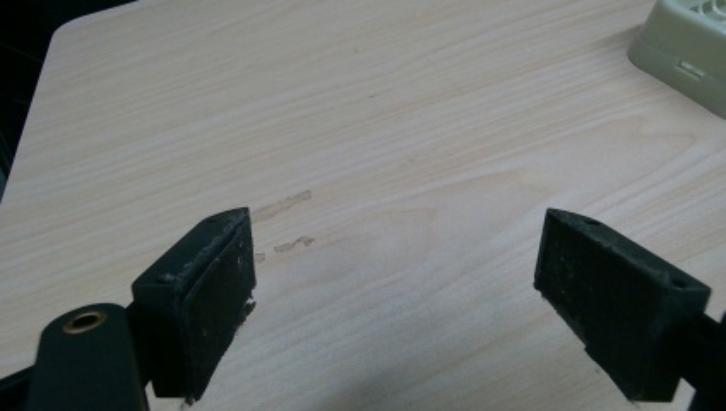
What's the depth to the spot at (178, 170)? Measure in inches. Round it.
Around 9 in
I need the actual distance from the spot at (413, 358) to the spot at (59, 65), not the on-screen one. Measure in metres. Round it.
Around 0.36 m
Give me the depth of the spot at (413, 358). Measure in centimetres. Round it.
Around 14 cm
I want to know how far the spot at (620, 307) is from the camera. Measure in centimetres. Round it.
Around 7 cm
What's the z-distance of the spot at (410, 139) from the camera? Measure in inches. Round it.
Around 8 in
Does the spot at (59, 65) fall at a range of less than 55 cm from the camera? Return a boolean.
True
